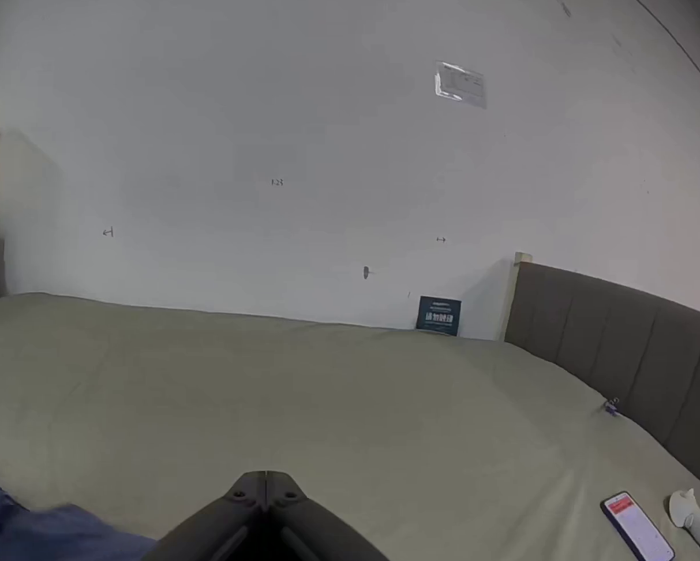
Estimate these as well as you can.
Estimate the distance between the camera and the surface at (404, 548). In cm, please. Tell me briefly.

Approximately 26.3 cm.

Has the surface at (344, 290) got more than 200 cm of space between it and the camera?

No

From this vantage point, how far off is the surface at (344, 125)? In cm, please. Answer in a sentence.

I'd estimate 109.7 cm.

distance from camera to the surface at (313, 45)? In cm, please. Tell me briefly.

Maybe 103.5 cm.

I want to know how far the surface at (444, 188) is from the camera. In cm, please. Answer in a sentence.

It's about 118.4 cm away.

I need to know: is the surface at (53, 137) over 200 cm from the camera?

No

Find the depth of the surface at (204, 186). In cm, please. Answer in a sentence.

That's 104.2 cm.

